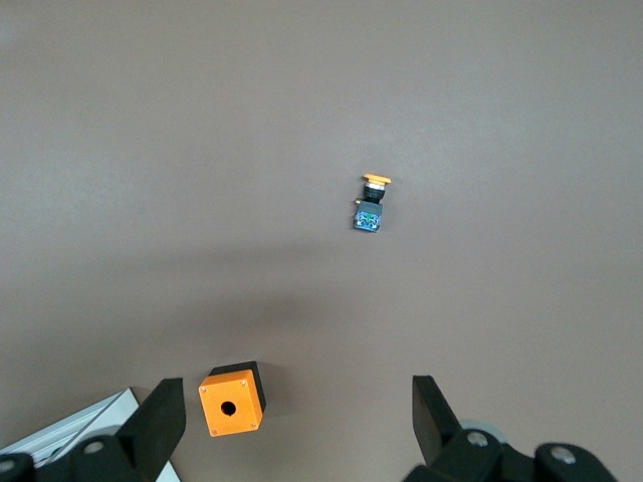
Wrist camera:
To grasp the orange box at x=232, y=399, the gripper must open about 0.085 m.
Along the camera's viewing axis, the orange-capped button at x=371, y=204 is 0.534 m out.
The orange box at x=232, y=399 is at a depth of 0.549 m.
